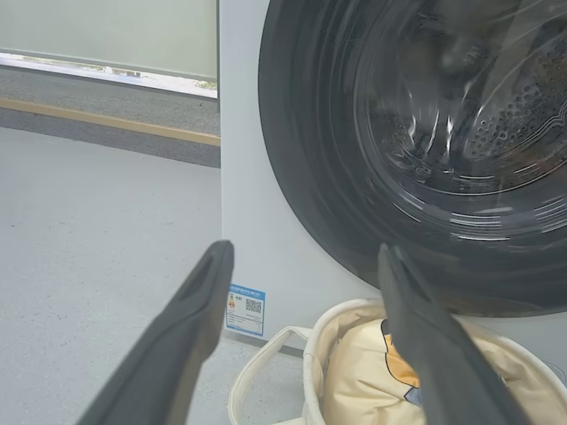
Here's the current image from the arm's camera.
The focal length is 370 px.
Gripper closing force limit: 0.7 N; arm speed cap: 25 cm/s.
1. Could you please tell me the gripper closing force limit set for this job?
0.7 N
2. depth from camera for pixel 544,98
I need it in inches. Just the number.
14.6
3. Who is nearer to the camera, the door at pixel 489,132 or pixel 267,228?
door at pixel 489,132
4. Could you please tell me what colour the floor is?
Light grey
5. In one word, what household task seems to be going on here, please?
Laundry
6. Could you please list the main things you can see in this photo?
A front-loading washing machine with a sticker, a cream fabric basket, a blind, a ledge, a grey floor and two gripper fingers.
